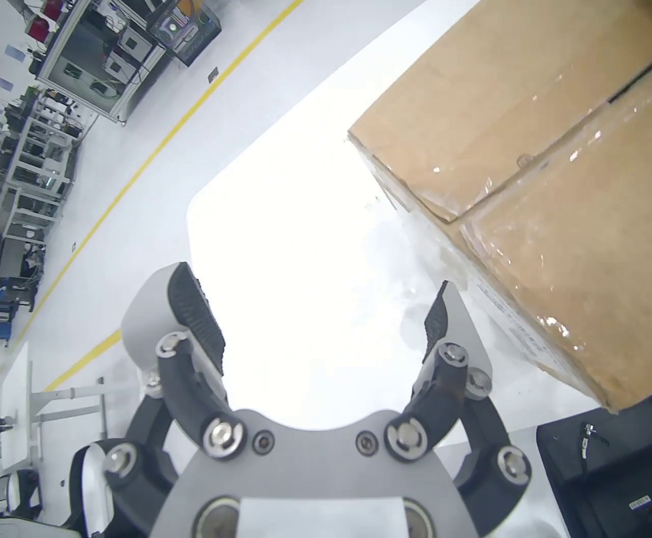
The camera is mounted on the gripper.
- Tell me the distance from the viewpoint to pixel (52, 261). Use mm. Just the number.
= 3224
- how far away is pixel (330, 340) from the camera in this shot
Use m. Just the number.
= 0.347
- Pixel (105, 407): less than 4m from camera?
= yes
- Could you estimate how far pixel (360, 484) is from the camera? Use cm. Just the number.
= 5.1
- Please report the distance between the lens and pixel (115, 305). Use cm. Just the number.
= 197.6
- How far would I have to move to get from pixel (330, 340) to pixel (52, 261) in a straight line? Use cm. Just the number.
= 478.3
